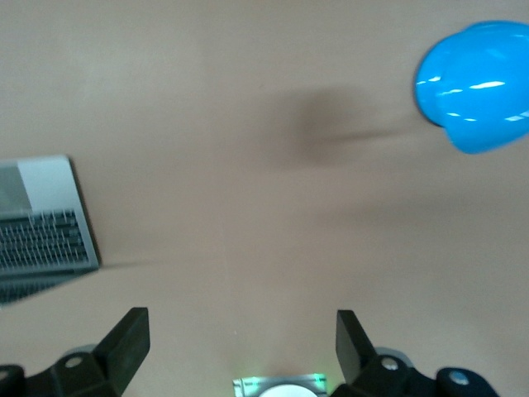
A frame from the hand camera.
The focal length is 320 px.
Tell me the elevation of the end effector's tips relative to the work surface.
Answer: roughly 15.3 inches
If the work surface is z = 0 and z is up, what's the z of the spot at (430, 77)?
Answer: roughly 0.8 inches
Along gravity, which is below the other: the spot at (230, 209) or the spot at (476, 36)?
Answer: the spot at (230, 209)
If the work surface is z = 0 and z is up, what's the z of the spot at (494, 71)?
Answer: roughly 9.5 inches
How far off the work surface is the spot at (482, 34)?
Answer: roughly 8.7 inches
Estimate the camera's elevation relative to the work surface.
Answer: roughly 20.7 inches
